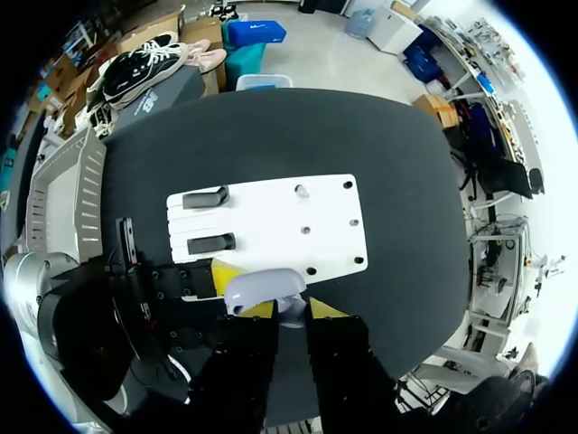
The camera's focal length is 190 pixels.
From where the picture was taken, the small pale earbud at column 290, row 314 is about 12.2 centimetres away.
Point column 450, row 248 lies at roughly 36.0 centimetres from the camera.
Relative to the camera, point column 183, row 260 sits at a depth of 24.0 centimetres.
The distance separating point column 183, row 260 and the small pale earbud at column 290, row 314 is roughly 19.5 centimetres.
